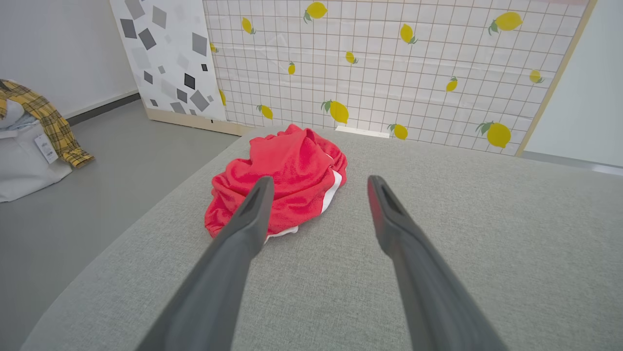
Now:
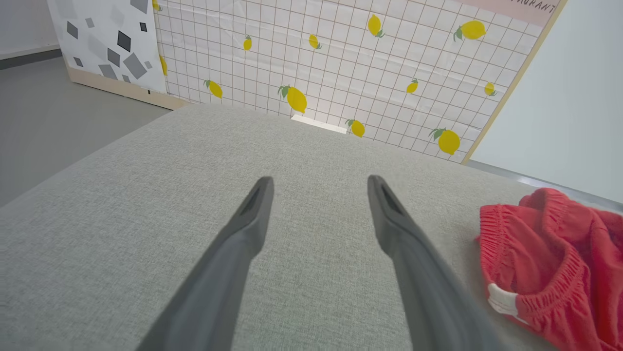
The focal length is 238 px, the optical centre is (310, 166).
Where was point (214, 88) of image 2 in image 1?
[266, 111]
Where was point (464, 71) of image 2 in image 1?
[504, 62]
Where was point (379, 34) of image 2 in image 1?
[412, 40]
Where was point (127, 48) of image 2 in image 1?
[192, 87]
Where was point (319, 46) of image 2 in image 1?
[356, 60]
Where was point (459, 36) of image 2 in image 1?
[494, 29]
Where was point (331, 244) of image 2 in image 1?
hidden
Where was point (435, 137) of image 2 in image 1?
[483, 132]
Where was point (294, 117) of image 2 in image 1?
[338, 128]
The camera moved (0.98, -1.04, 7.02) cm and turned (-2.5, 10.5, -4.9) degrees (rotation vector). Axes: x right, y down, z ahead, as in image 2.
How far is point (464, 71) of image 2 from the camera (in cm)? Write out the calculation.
Match in image 1: (504, 62)
Lens distortion: too large to triangulate
Depth ≈ 73.4 cm
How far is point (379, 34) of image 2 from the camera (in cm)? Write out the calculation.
Match in image 1: (412, 40)
Lens distortion: small
With the camera's turn undone = (412, 40) rotated by (2.5, -10.5, 4.9) degrees = (375, 42)
Disparity in y = 42 - 34 = 8 px, too small to triangulate
Depth ≈ 73.0 cm
